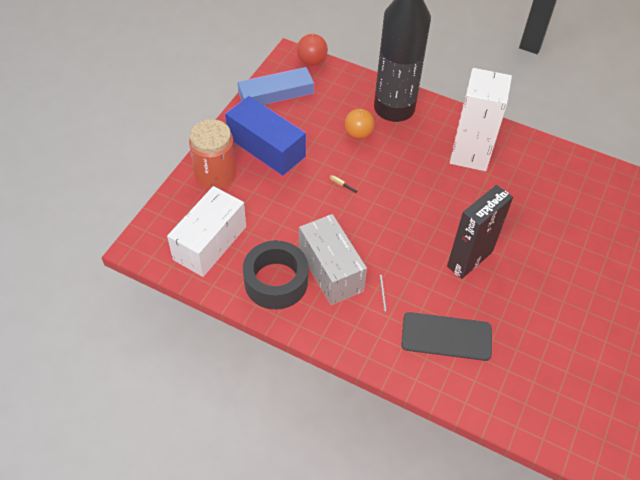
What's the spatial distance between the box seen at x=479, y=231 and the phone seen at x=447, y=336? 0.19 meters.
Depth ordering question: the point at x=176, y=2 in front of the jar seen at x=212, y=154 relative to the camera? Nope.
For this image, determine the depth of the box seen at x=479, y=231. 1.23 meters.
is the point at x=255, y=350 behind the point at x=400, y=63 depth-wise Yep.
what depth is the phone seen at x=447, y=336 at 1.27 meters.
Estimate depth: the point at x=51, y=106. 2.84 meters.
